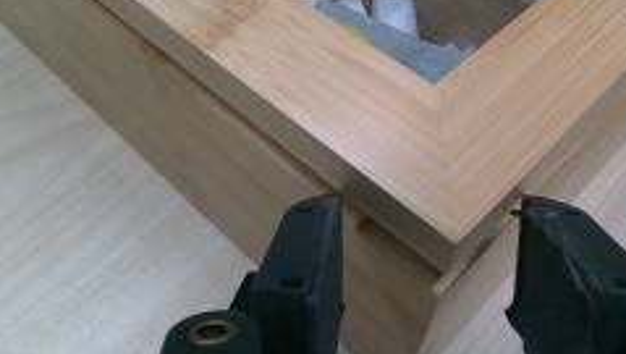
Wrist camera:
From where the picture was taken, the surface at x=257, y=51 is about 4.4 in away.
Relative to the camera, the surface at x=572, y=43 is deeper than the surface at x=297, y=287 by 1.5 in.
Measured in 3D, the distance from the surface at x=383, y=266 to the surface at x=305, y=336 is 1.2 in.
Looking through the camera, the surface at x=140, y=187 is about 8.1 in away.
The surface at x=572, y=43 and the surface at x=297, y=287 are 3.0 in apart.
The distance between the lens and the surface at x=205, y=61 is 4.5 in.
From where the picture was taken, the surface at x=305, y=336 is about 2.8 in away.
